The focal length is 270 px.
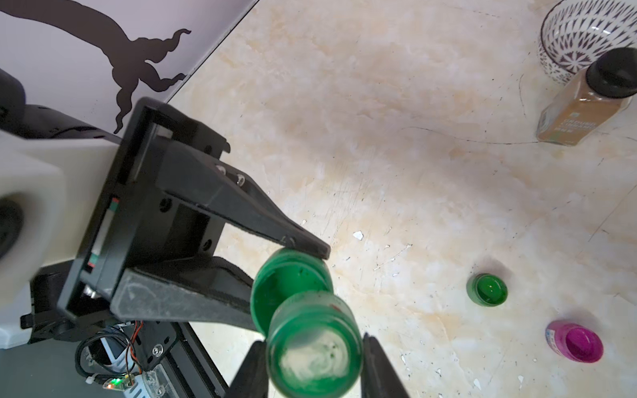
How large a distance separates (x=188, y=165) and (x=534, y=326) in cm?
37.9

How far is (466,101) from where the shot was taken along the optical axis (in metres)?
0.389

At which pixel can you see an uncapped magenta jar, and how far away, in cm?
(577, 342), 27.5 cm

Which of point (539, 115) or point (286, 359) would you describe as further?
point (539, 115)

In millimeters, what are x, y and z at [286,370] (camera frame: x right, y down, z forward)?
(-10, 52, 86)

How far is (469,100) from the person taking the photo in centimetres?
38.9

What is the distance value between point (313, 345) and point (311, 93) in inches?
16.65

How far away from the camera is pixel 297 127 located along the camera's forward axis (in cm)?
44.3

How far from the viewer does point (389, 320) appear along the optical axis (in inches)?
13.27

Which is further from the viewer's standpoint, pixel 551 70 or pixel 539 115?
pixel 539 115

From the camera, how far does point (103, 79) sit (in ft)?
1.608

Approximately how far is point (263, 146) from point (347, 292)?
0.253 metres

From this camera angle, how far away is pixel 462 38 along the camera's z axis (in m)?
0.417

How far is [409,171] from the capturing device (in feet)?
1.251

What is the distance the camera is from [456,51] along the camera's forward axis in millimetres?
413

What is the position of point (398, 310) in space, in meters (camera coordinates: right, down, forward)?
(0.099, 0.130, 0.337)

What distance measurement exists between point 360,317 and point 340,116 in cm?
27.8

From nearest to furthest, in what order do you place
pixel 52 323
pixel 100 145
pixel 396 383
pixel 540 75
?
pixel 396 383, pixel 100 145, pixel 52 323, pixel 540 75
